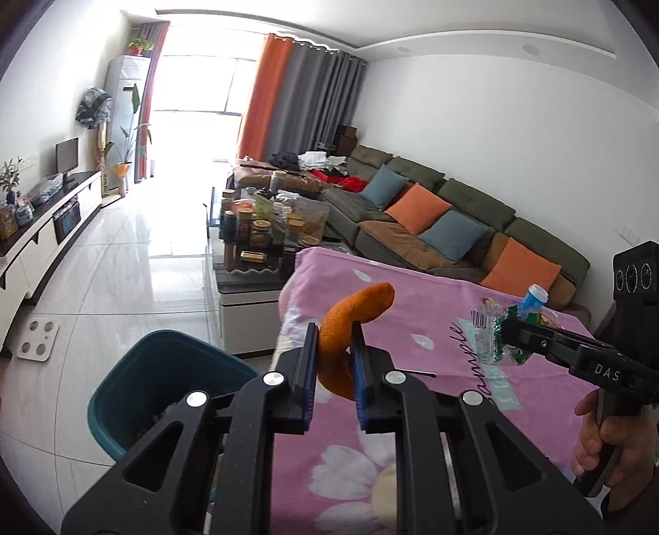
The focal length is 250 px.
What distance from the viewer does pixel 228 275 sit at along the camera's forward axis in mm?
841

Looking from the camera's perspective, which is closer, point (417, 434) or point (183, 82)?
point (417, 434)

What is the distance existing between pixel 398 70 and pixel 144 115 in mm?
3221

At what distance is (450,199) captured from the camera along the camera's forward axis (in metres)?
1.832

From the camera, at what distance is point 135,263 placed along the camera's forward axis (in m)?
1.305

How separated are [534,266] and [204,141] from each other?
4.390 metres

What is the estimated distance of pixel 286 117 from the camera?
9.826 feet

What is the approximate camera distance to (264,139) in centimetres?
304.5

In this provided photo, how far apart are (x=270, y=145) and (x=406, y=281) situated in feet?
10.884

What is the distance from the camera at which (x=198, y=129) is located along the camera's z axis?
3.181m

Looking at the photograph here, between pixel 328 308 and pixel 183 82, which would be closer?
pixel 328 308

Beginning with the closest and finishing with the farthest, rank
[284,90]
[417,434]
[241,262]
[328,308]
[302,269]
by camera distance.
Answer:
[417,434] → [328,308] → [302,269] → [241,262] → [284,90]

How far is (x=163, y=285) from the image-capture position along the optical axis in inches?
48.80

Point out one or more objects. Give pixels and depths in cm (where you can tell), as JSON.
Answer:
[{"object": "bottle", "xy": [533, 300], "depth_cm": 43.1}, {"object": "teal trash bin", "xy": [164, 378], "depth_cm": 26.2}, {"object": "TV cabinet", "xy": [41, 234]}, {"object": "long sofa", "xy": [478, 203], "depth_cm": 164.2}, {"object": "pink-clothed table", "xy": [484, 429], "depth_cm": 5.1}]

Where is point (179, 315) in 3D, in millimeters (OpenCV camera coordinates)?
(-777, 257, 1103)

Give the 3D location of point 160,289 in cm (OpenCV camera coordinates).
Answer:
(-98.8, 13.8, 120.6)

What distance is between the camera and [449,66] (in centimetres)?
182.9

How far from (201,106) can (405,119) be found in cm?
306.1
